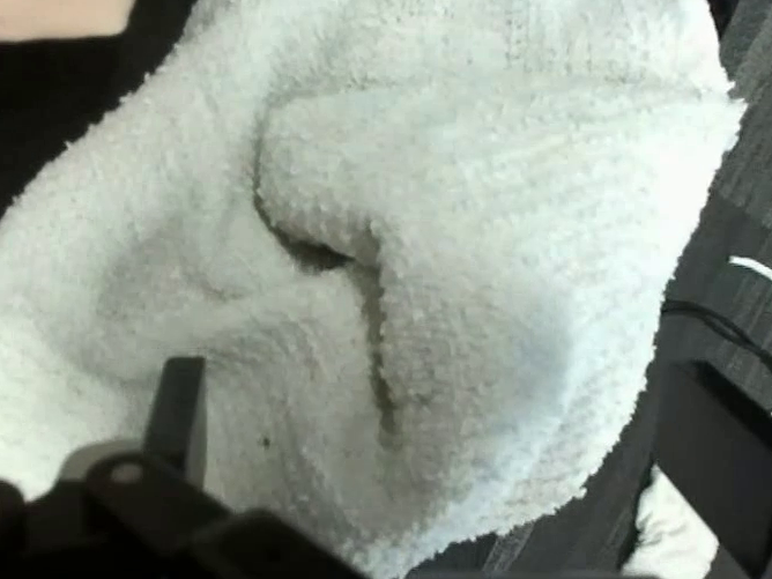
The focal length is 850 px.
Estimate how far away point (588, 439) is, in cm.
18.2
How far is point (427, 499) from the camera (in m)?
0.163
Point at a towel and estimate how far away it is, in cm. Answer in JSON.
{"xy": [371, 212], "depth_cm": 16.8}
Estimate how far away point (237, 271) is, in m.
0.188
